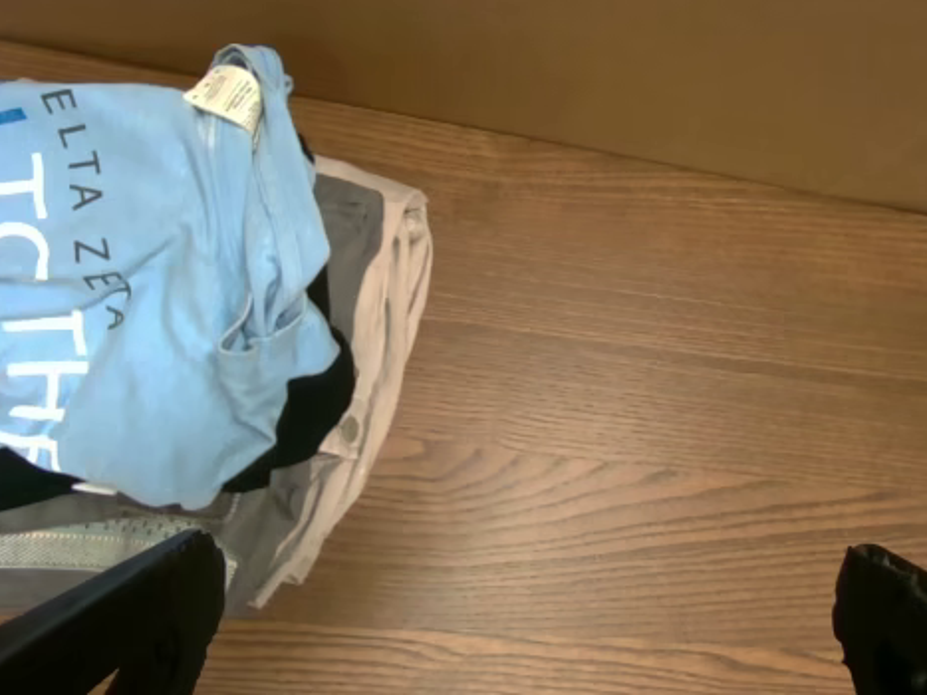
<question>To get my fingers lined up with the light blue T-shirt near (114, 328), which way and how far do I move sideways? Report lengths in millimetres.</question>
<answer>Estimate: 197 millimeters left.</answer>
<question>How far must I push the gripper forward so the fingertips line up with the light blue T-shirt near (114, 328)? Report lengths in millimetres.</question>
<answer>The light blue T-shirt near (114, 328) is 202 millimeters ahead.</answer>
